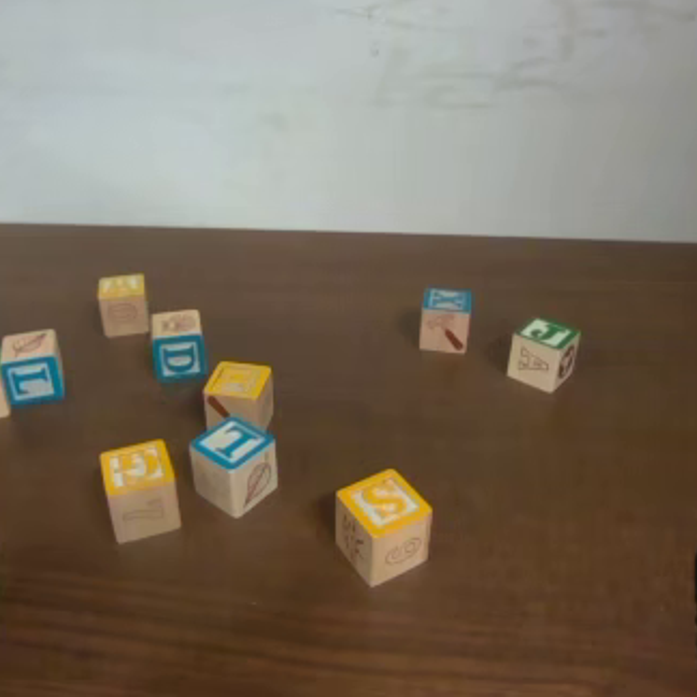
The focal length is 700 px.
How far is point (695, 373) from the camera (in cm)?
44.3
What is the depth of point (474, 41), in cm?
55.8
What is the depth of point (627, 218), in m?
0.620
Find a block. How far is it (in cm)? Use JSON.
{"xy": [381, 506], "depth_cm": 30.0}
